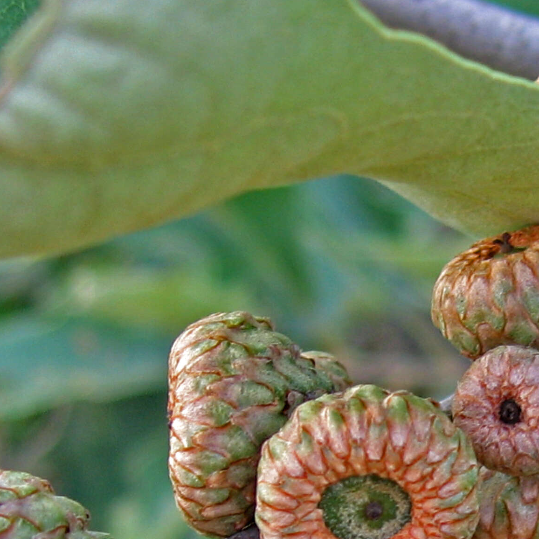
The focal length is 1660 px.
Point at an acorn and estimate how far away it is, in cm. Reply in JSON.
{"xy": [368, 494], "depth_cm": 11.2}
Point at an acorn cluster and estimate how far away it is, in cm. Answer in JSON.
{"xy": [378, 506], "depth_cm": 11.2}
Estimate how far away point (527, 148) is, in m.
0.107
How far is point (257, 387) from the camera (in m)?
0.117
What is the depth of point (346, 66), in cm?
9.4
